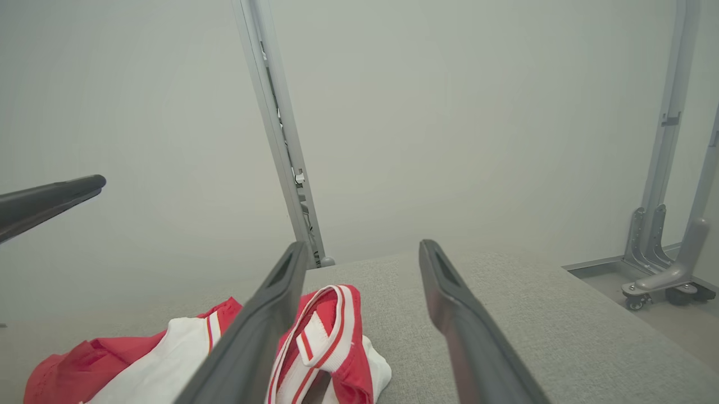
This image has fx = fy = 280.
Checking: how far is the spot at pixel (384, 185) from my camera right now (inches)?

29.0 in

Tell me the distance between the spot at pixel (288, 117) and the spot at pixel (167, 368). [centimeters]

56.7 cm

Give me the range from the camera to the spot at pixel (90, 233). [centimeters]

70.3 cm

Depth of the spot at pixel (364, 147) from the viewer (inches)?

27.7 in

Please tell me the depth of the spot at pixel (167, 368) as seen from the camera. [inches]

11.0 in

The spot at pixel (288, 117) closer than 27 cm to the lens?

nope

